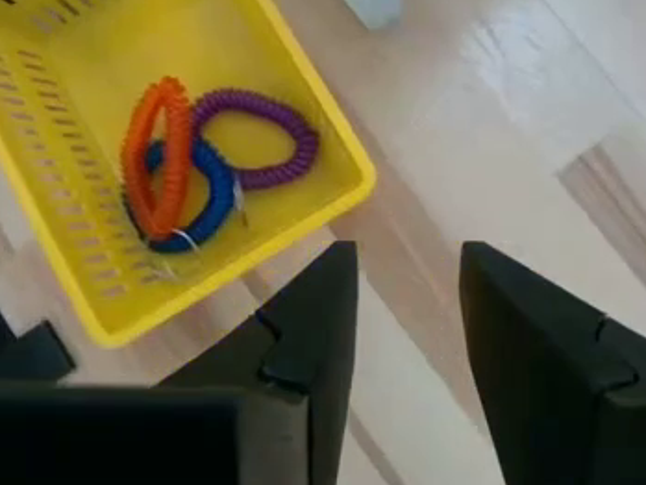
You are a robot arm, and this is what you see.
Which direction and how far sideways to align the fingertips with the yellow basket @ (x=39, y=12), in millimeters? left: 146
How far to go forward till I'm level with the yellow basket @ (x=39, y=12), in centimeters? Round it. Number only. 17
